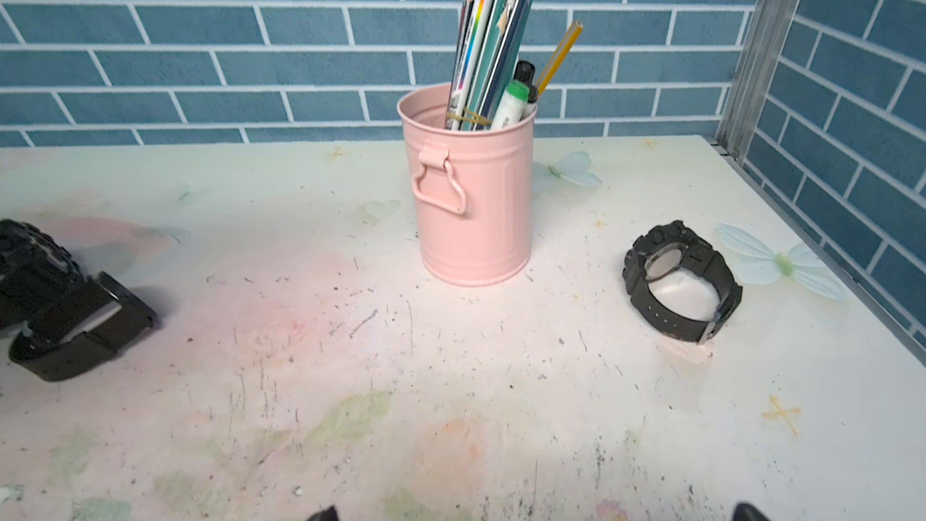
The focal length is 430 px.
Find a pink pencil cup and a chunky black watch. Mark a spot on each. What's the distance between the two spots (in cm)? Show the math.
Pink pencil cup: pixel (471, 168), depth: about 28.0 cm
Chunky black watch: pixel (669, 250), depth: about 32.1 cm
Offset in the image plane: about 15.2 cm
Depth offset = 32.1 - 28.0 = 4.1 cm
Total distance = sqrt(offset in the image plane^2 + depth offset^2) = sqrt(15.2^2 + 4.1^2) = 15.7 cm
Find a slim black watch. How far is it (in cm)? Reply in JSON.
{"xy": [57, 348], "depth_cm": 25.2}
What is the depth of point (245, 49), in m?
0.49
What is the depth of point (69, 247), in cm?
35.5
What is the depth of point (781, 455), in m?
0.24
